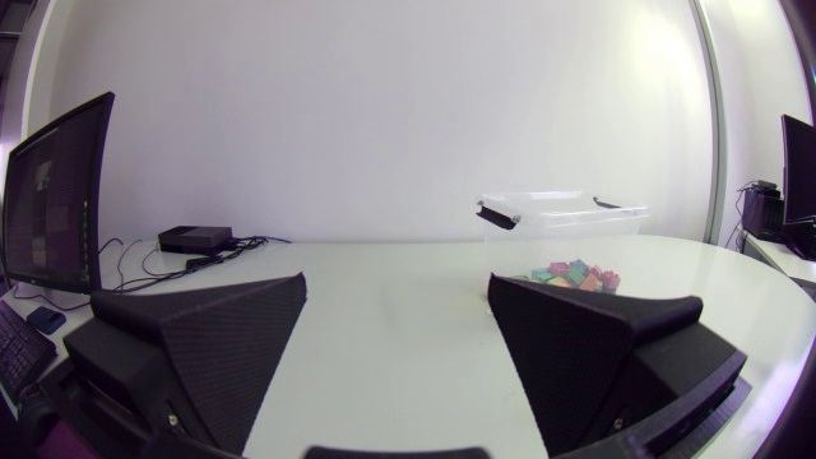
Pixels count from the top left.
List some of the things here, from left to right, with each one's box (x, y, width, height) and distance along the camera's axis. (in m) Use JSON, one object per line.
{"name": "black router box", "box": [158, 226, 74, 29], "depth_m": 0.674}
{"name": "clear plastic storage box", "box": [478, 191, 170, 102], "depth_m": 0.339}
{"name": "colorful toy block", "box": [532, 268, 23, 15], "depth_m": 0.350}
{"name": "colorful toy block", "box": [548, 263, 22, 15], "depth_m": 0.355}
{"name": "colorful toy block", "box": [566, 266, 19, 21], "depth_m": 0.366}
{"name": "colorful toy block", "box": [601, 270, 19, 19], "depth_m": 0.385}

